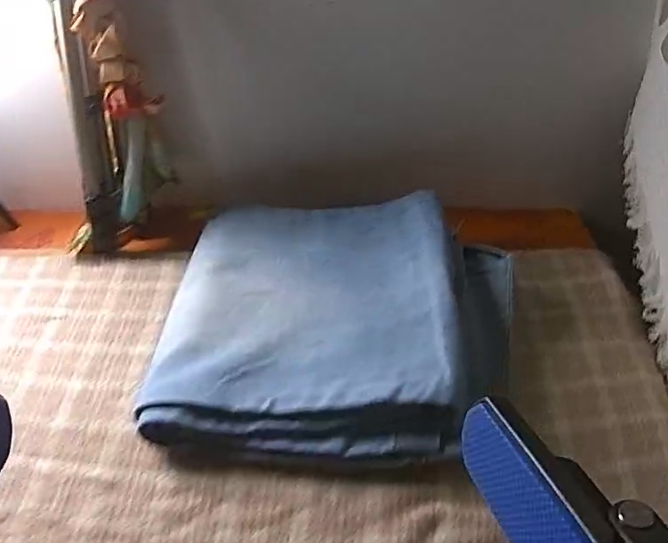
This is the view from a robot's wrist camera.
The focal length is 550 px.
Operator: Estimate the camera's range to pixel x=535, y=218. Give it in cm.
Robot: 54.4 cm.
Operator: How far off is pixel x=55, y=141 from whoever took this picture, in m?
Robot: 0.494 m.
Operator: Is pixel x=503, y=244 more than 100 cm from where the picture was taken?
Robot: No.
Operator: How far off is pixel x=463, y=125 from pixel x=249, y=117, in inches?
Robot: 7.6 in.
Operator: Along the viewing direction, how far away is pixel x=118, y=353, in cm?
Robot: 41.9 cm.
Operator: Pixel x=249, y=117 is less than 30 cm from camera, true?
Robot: No.
